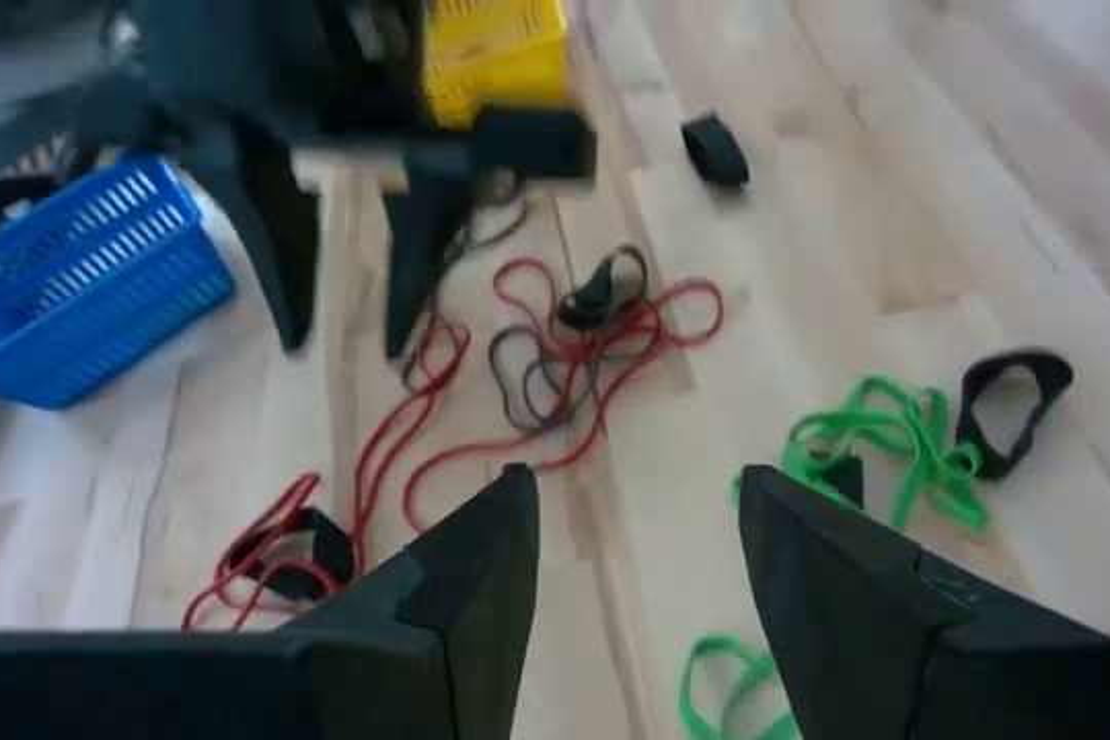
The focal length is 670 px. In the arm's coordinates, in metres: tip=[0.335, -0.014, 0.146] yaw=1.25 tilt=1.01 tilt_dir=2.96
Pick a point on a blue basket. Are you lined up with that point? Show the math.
Blue basket: pixel (33, 352)
Going straight down, the gripper lands at: (711, 692)
Gap right in the picture ≈ -0.327 m
Gap up in the picture ≈ 0.169 m
Picture right, in the arm's axes = (cos(yaw), sin(yaw)) = (cos(1.25), sin(1.25)) = (0.315, 0.949)
Picture up, in the arm's axes = (-sin(yaw), cos(yaw)) = (-0.949, 0.315)
Move = gap right × picture right + gap up × picture up = -0.327 × (0.315, 0.949) + 0.169 × (-0.949, 0.315) = (-0.263, -0.257) m
New position = tip + move = (0.335, -0.014) + (-0.263, -0.257) = (0.072, -0.271) m
Distance to move = √((-0.263)² + (-0.257)²) = 0.368 m
Lined up (within 0.02 m)? 0.368 ≥ 0.02, so no
